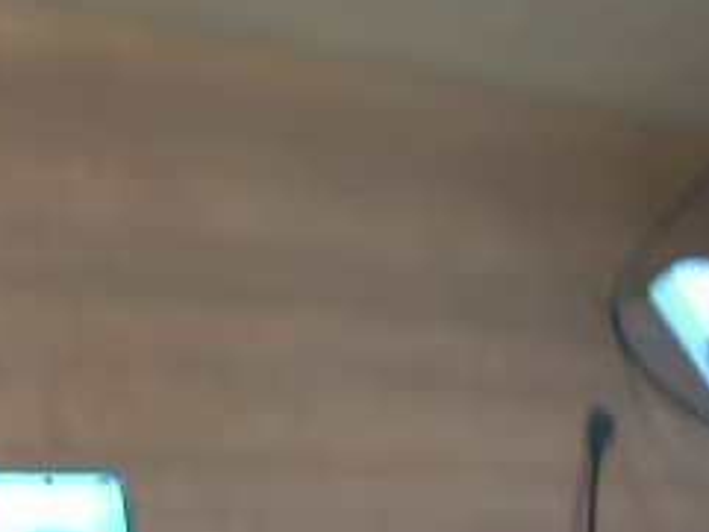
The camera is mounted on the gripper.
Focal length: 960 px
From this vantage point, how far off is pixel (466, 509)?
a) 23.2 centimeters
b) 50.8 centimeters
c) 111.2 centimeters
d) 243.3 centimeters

b)

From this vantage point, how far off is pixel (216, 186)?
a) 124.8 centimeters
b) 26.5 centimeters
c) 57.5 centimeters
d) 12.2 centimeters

c)

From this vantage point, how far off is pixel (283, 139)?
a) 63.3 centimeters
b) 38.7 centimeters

a)

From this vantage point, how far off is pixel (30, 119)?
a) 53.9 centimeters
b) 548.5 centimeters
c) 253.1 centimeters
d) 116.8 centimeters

a)

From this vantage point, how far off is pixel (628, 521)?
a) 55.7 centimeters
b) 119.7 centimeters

a)

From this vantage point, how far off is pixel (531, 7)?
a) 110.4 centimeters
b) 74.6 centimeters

b)

